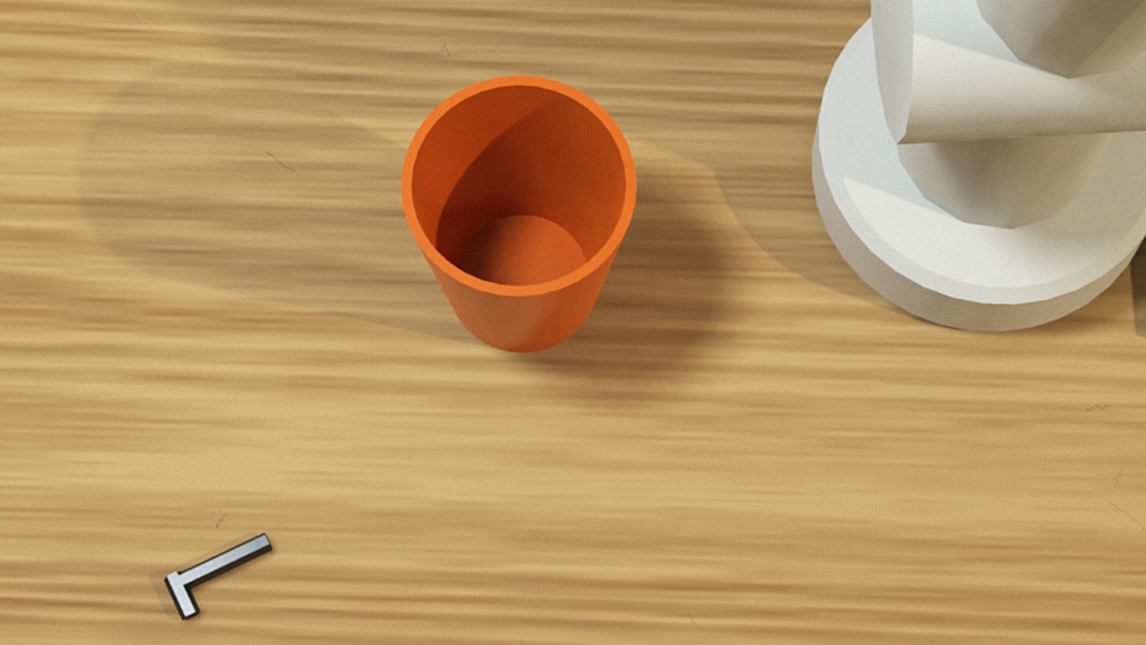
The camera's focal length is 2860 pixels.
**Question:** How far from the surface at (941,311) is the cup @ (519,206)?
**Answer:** Approximately 135 millimetres.

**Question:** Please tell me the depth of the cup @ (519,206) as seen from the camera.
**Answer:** Looks like 896 millimetres.

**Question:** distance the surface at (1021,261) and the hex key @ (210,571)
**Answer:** It comes to 263 millimetres.

